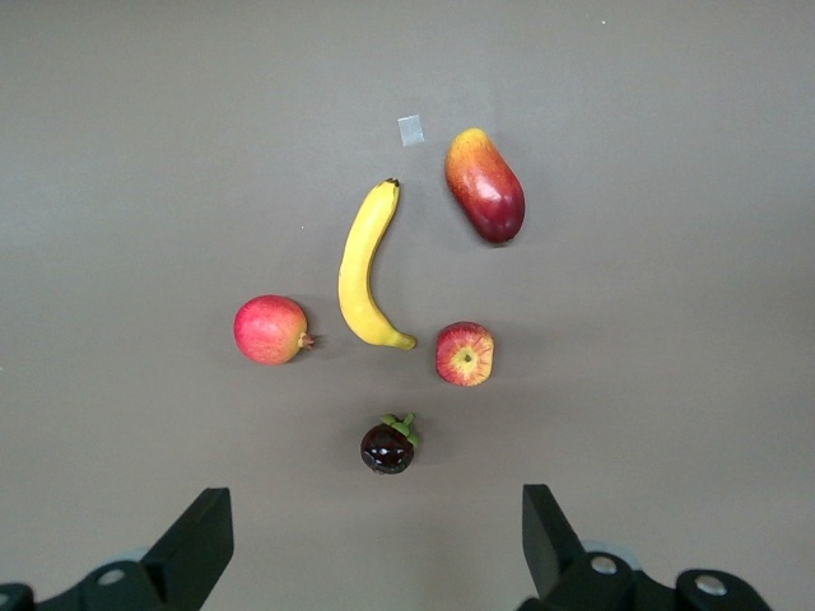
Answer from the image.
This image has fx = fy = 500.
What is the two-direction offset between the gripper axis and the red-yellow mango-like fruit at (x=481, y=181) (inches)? Right: 3.1 in; up: 6.4 in
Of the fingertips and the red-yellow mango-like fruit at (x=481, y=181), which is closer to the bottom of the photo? The fingertips
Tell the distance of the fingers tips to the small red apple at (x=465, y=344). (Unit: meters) About 0.353 m
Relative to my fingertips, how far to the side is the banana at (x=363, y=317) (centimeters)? Left: 4.3 cm
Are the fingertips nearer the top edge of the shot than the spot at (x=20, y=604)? Yes
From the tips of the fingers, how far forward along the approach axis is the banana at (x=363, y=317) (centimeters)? About 37.9 cm
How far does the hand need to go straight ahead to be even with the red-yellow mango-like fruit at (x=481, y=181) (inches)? About 13.4 in
